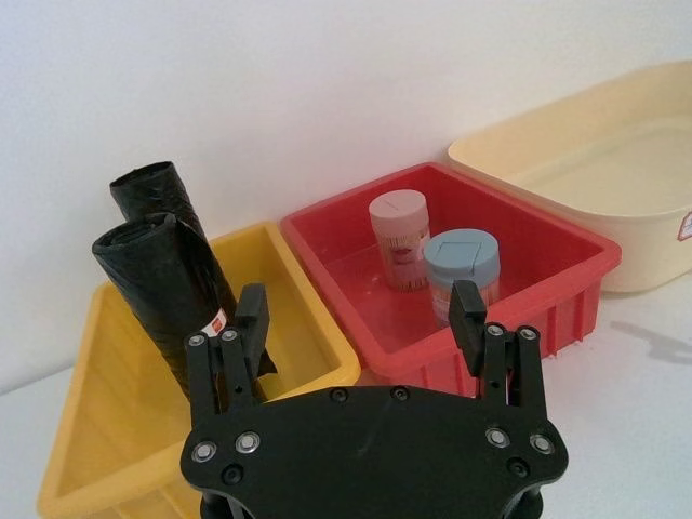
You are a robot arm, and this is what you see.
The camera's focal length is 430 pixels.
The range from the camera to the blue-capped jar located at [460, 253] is 0.29 metres.
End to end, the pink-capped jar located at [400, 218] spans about 0.09 metres.
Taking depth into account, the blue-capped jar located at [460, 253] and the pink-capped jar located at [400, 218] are 0.08 metres apart.
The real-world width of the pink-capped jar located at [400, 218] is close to 0.05 metres.
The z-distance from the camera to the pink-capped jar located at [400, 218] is 0.36 metres.
